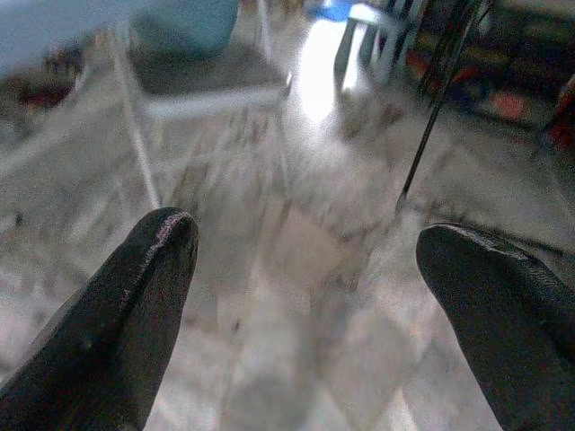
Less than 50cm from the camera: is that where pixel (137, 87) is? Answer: No
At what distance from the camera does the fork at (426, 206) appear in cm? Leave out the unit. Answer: Not visible
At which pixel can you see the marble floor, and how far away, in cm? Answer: (296, 270), 102.9cm
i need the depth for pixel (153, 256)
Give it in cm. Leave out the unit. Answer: 7.2
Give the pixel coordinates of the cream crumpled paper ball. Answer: Not in frame
